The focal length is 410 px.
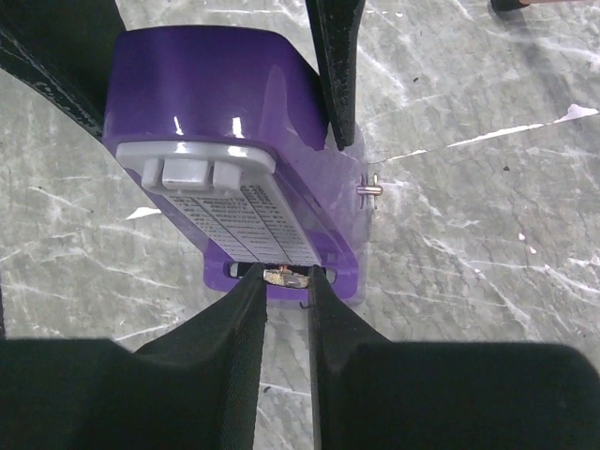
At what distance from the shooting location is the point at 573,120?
0.864 ft

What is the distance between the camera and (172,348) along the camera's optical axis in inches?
2.99

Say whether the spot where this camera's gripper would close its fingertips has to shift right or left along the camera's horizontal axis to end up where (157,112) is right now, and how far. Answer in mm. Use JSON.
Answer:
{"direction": "left", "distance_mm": 23}

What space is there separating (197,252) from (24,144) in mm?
161

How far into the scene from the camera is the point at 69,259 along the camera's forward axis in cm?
29.1

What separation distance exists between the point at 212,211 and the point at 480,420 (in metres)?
0.09

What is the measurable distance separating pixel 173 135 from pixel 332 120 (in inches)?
1.74

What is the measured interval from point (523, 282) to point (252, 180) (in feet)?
0.75

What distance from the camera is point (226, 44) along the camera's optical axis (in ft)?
0.26

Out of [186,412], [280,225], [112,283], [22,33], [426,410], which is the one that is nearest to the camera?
[426,410]

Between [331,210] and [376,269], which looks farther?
[376,269]

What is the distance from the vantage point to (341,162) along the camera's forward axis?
0.437ft

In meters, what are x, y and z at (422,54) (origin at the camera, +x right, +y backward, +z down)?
(0.085, -0.280, -0.118)

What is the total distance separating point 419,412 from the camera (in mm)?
30

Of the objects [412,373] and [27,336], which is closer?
[412,373]

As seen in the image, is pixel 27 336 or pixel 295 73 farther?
pixel 27 336

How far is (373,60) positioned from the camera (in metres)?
0.28

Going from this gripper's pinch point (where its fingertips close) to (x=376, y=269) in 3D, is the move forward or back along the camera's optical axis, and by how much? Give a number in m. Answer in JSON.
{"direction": "forward", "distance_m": 0.117}

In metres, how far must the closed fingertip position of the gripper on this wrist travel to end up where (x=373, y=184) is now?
0.14

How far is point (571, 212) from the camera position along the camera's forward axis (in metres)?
0.26

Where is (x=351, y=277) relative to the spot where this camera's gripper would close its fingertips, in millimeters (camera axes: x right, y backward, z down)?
(32, -63, 10)

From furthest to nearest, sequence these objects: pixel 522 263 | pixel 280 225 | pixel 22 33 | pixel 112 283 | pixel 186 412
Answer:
pixel 112 283 > pixel 522 263 > pixel 280 225 > pixel 22 33 > pixel 186 412

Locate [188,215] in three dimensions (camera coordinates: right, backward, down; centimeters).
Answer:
(-3.3, -12.0, -0.3)

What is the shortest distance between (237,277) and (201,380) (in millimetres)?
156

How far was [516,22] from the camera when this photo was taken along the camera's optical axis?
27.5cm

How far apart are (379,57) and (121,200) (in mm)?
209

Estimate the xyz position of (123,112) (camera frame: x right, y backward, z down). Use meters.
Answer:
(-0.036, -0.082, -0.023)
